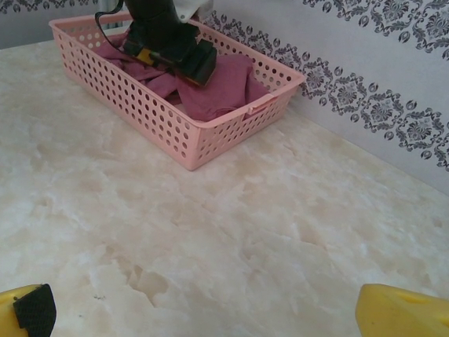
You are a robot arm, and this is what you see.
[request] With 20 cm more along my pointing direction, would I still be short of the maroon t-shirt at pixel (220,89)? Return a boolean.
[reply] True
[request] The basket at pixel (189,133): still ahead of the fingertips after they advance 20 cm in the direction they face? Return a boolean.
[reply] True
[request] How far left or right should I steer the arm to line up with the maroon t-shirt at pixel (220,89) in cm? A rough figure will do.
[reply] 3 right
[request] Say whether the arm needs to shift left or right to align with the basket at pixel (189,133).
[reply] left
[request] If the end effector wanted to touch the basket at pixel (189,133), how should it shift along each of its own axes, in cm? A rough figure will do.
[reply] 2 left; 3 down; 29 forward
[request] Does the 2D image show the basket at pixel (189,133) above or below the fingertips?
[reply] Above
